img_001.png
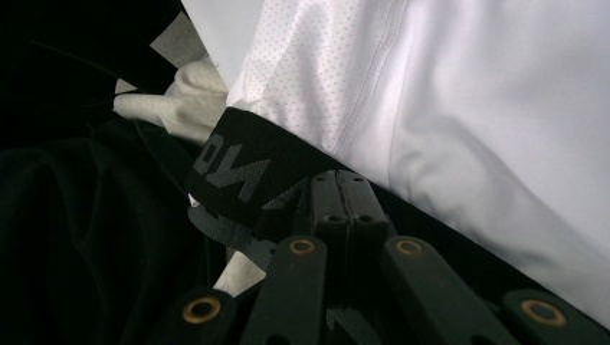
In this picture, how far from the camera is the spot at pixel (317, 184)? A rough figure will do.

about 4 inches

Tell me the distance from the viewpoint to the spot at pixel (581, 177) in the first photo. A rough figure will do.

about 3 inches

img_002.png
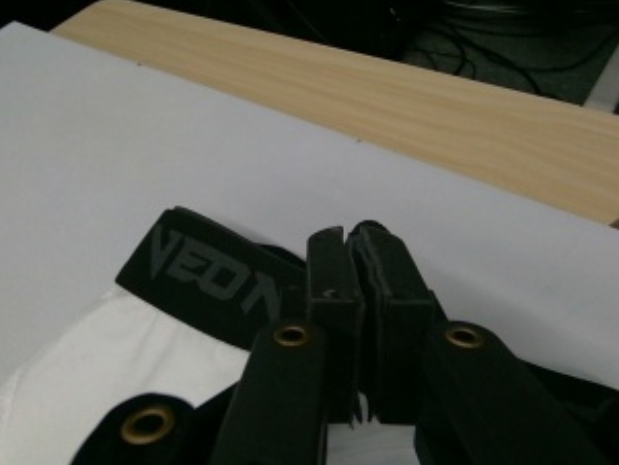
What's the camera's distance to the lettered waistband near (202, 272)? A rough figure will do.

about 7 inches

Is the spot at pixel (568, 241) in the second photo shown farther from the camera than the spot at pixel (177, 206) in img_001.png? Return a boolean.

false

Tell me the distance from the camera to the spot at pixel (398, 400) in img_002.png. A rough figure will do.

about 3 inches

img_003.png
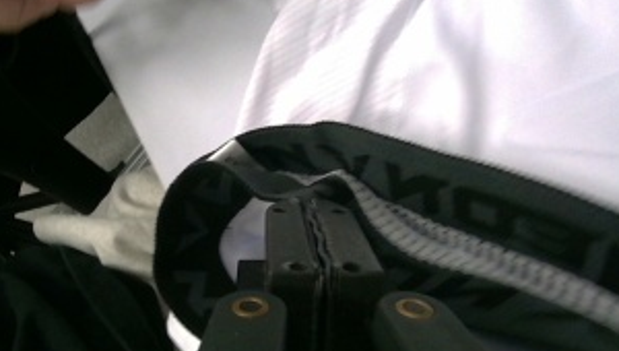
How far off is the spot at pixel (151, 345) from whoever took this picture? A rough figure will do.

about 10 inches

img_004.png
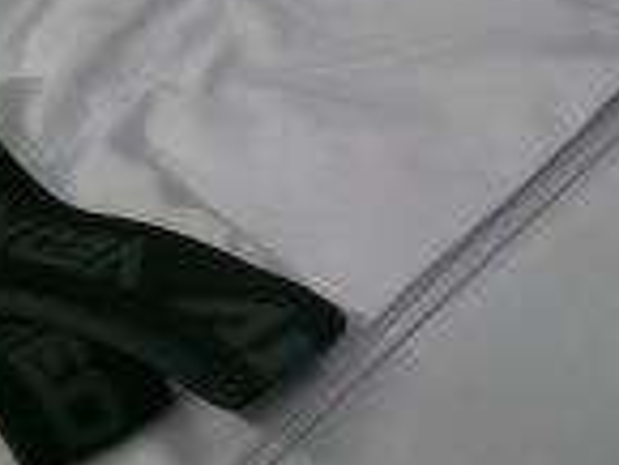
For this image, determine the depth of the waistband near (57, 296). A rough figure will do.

about 9 inches

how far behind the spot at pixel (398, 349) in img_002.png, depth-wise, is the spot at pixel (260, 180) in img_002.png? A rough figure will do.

about 6 inches

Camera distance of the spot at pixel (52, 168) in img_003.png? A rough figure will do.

about 18 inches

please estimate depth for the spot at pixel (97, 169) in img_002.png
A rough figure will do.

about 11 inches

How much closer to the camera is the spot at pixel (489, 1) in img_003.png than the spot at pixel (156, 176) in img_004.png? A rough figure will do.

5 inches

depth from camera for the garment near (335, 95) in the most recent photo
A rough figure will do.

about 12 inches

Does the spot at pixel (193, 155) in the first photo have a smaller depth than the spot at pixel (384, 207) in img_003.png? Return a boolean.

false

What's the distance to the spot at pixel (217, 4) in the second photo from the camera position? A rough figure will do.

about 50 inches

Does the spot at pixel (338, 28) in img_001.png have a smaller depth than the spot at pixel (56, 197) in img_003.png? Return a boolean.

true

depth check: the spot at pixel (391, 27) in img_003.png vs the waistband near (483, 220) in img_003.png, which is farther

the spot at pixel (391, 27) in img_003.png

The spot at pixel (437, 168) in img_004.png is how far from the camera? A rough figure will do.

about 10 inches

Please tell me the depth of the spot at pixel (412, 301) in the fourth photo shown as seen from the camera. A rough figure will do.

about 9 inches

